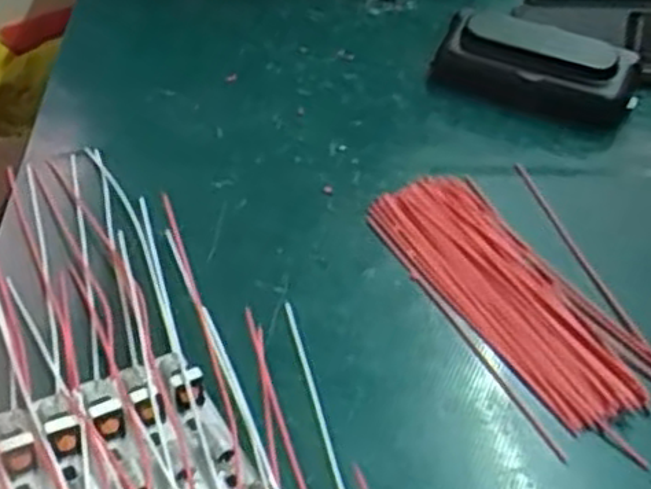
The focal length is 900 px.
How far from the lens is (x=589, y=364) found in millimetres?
347

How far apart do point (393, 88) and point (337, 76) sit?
0.033 m

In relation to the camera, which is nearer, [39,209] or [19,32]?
[39,209]

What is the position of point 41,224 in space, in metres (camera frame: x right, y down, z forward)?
(-0.120, -0.008, 0.379)

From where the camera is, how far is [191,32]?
1.792 ft

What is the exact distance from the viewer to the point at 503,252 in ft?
1.281

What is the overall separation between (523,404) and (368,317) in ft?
0.231

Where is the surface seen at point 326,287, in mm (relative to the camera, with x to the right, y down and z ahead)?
(0, 18, 377)

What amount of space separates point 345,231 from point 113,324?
117mm

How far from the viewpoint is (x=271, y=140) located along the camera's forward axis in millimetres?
452

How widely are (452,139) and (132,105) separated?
6.58 inches

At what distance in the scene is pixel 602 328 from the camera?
0.362m

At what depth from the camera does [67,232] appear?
37.5 centimetres

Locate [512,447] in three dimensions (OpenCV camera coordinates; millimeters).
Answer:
(66, 72, 319)

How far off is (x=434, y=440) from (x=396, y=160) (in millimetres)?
171

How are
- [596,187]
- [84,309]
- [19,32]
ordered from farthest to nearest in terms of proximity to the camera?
[19,32], [596,187], [84,309]

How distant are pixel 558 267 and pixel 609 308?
0.091 feet

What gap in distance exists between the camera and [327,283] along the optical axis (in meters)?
0.379

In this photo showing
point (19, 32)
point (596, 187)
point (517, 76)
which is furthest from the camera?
point (19, 32)

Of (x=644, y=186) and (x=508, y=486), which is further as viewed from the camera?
(x=644, y=186)

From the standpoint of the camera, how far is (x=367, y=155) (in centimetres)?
44.9

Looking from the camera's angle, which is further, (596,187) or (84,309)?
(596,187)

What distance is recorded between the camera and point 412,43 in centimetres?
54.5
